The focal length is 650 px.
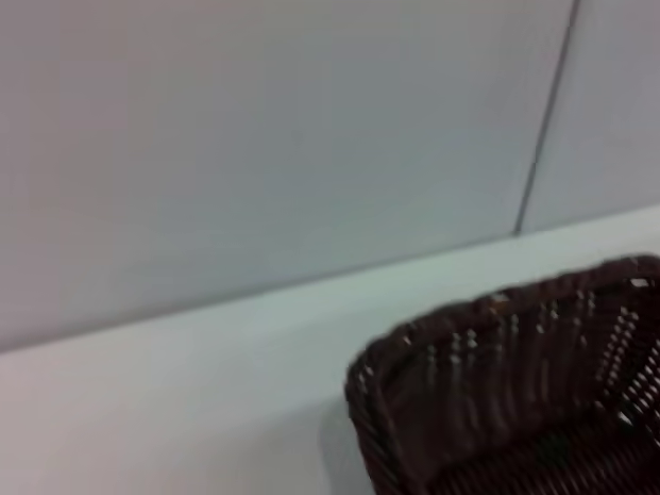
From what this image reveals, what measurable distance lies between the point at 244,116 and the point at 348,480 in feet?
0.739

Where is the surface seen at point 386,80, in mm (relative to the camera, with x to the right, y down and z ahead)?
(37, -109, 425)

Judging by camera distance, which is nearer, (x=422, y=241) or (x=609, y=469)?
(x=609, y=469)

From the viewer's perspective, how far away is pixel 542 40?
45.0 centimetres

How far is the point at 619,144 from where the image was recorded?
52.5 centimetres

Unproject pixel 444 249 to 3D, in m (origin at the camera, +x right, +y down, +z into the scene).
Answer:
(0.096, 0.002, 0.541)

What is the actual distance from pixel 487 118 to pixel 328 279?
170 millimetres

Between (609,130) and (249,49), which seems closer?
(249,49)

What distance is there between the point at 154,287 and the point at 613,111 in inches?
14.46

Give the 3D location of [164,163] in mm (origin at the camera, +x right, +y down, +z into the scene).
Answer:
(-102, -52, 400)

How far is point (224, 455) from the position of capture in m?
0.384

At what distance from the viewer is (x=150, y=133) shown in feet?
1.262

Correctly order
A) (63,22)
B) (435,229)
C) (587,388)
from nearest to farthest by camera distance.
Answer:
(63,22) < (587,388) < (435,229)

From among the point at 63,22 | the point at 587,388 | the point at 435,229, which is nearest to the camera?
the point at 63,22

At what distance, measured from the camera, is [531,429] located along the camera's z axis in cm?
40.1

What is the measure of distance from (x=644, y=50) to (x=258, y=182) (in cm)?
29.4

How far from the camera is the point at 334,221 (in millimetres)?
481

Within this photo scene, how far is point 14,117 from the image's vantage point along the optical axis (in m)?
0.343

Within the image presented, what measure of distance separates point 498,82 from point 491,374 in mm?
206

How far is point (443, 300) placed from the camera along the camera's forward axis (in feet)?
1.613

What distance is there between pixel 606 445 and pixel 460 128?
23.1 cm

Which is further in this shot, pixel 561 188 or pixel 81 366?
pixel 561 188

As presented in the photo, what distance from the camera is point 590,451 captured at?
392 millimetres
